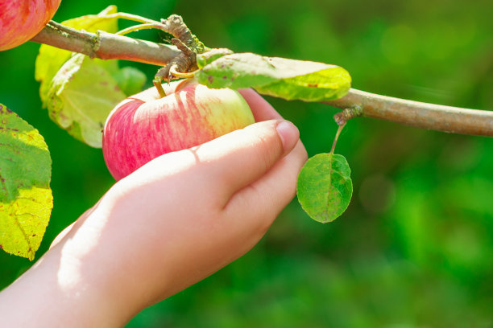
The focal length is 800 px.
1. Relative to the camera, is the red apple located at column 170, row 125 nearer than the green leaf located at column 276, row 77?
no
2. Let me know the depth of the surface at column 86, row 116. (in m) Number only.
0.419
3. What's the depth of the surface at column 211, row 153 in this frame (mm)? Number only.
344
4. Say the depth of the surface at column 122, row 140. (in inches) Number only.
14.4
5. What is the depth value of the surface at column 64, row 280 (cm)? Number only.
32.6
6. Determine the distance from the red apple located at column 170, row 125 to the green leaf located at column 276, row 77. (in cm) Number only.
8.1
